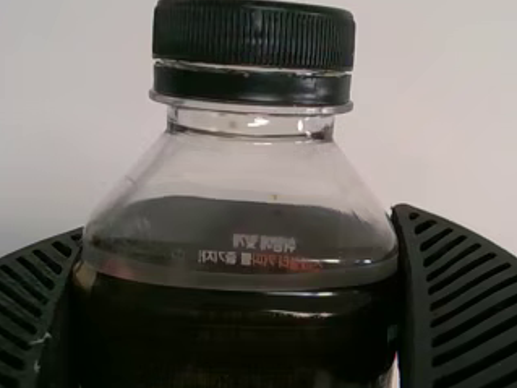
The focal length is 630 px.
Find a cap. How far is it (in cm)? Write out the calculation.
Pixel: (245, 51)
Edges: (249, 103), (256, 0)
Apparent size = sqrt((256 - 249)^2 + (103 - 0)^2) = 103 px
Actual size: about 1.6 cm
Depth = focal length * actual size / apparent size = 630 * 1.6 / 103 = 9.8 cm
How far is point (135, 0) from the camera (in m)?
0.43
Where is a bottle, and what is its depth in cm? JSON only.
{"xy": [237, 270], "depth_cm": 9.5}
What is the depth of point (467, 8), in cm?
49.5
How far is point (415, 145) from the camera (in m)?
0.59
